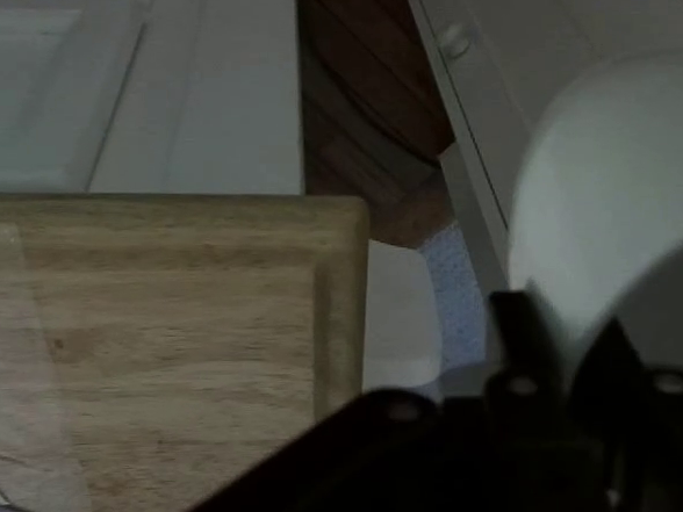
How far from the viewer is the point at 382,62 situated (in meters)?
1.237

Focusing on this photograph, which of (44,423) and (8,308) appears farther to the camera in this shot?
(44,423)

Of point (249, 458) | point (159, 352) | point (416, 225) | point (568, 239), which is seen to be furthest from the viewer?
point (416, 225)

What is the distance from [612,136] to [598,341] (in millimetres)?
39

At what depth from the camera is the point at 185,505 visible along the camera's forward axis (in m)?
0.391

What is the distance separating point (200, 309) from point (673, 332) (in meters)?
0.182

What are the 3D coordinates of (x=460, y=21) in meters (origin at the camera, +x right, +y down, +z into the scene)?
(0.110, -0.216, 0.779)

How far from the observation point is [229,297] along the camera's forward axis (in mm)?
321

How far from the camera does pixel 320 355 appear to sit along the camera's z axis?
342mm

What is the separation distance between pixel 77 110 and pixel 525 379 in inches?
12.68

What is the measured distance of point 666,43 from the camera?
1.805 ft

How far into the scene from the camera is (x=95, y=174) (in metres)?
0.373

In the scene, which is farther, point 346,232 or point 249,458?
point 249,458

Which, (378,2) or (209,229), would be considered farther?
(378,2)

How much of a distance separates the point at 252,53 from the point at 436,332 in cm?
18.0

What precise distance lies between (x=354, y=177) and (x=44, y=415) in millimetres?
1020

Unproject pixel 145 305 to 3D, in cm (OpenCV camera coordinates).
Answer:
(-7.2, 1.9, 32.1)

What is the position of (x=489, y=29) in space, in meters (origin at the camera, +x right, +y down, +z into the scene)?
(0.129, -0.197, 0.733)

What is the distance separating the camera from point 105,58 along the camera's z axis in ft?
1.467

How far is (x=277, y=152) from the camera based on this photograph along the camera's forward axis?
376mm

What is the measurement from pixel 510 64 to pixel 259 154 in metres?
0.355

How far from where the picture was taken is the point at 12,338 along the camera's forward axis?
327mm

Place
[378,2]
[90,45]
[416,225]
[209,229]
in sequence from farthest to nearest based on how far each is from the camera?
1. [416,225]
2. [378,2]
3. [90,45]
4. [209,229]
